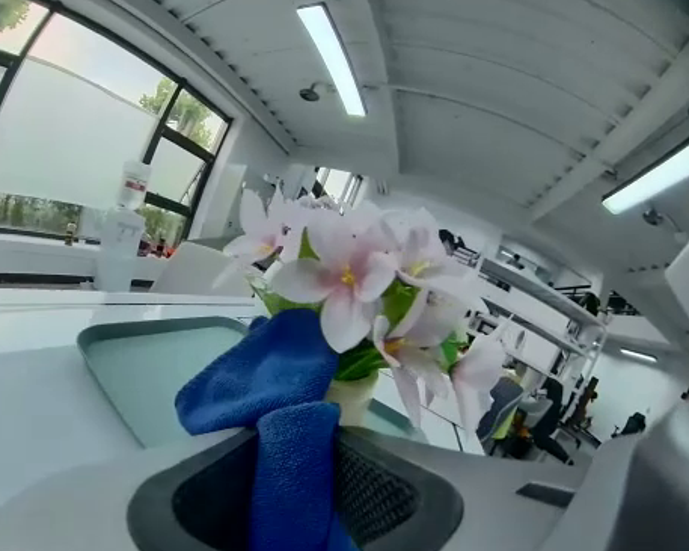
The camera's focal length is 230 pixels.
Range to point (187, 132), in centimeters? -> about 227.5 cm
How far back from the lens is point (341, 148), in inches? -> about 141.5 in
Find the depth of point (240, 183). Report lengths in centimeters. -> about 258.9 cm
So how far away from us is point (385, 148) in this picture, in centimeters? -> about 318.6 cm
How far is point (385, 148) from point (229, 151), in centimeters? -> about 213.7 cm
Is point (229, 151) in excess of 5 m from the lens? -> no
